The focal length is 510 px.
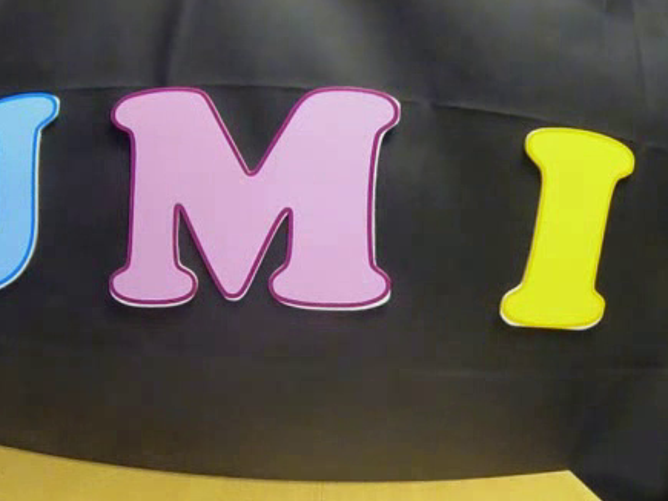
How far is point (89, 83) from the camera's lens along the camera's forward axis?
1.723 ft

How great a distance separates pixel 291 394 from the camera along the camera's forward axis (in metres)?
0.595

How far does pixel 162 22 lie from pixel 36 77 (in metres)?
0.182

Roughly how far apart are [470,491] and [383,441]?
0.173m

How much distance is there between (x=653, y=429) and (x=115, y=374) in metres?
0.848

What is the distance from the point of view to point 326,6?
54.6 cm

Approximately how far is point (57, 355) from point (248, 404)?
0.267m

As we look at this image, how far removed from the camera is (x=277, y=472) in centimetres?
61.3

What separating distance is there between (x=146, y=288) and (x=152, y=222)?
8.8 cm

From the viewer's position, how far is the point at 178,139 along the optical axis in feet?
1.741

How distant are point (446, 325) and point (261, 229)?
26.6 cm

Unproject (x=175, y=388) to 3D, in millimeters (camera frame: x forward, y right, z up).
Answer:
(579, -204, -193)

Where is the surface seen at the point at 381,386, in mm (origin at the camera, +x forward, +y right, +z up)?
(607, 61, -198)

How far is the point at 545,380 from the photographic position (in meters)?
0.639

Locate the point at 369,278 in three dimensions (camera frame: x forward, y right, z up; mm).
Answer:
(574, 41, -38)

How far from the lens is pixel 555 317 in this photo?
24.38 inches

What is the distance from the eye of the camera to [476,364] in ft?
2.033

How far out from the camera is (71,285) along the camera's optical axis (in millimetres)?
548
